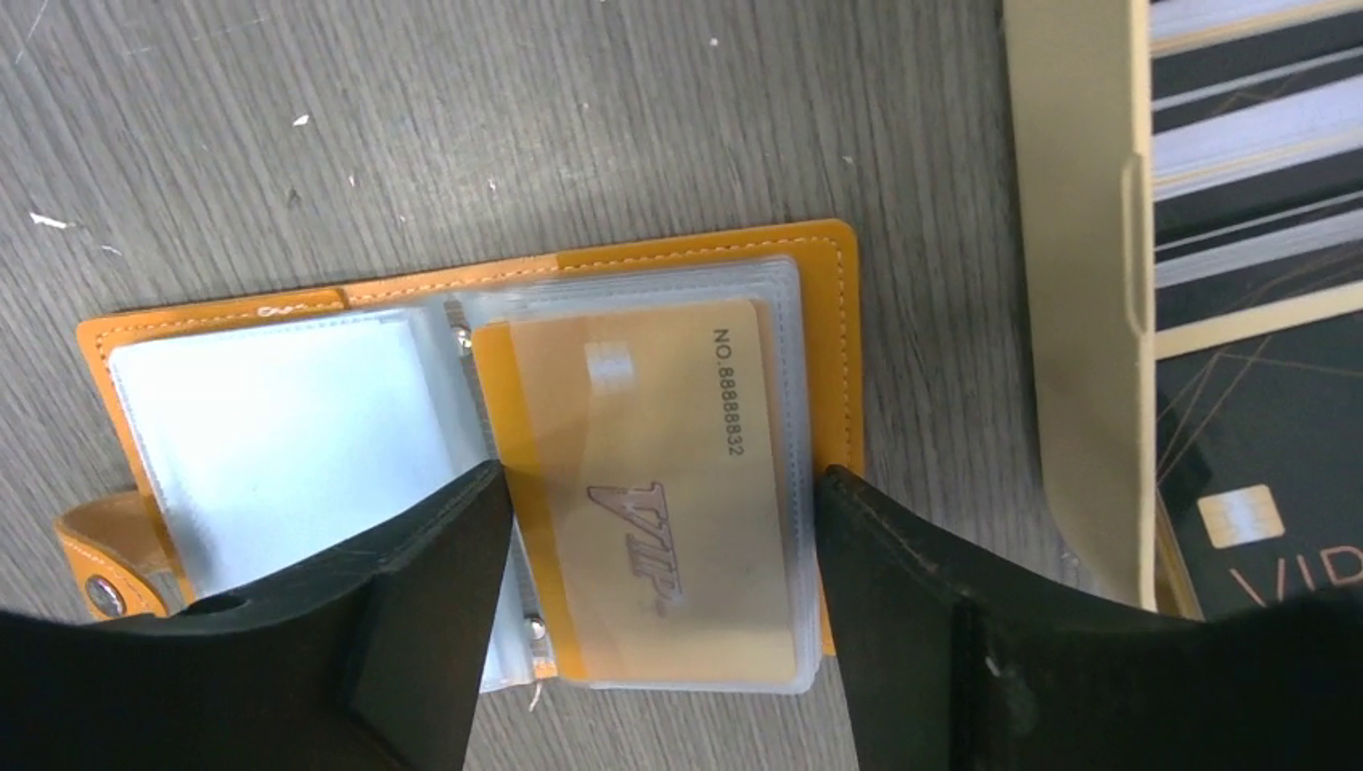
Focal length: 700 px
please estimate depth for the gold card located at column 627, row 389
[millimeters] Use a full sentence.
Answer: From the viewpoint of this photo, the gold card located at column 627, row 389 is 128mm away.
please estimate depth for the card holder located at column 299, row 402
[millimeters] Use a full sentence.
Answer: From the viewpoint of this photo, the card holder located at column 299, row 402 is 138mm away.
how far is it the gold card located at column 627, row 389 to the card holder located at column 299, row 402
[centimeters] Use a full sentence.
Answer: distance from the gold card located at column 627, row 389 to the card holder located at column 299, row 402 is roughly 6.7cm
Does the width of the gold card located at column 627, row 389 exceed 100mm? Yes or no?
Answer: No.
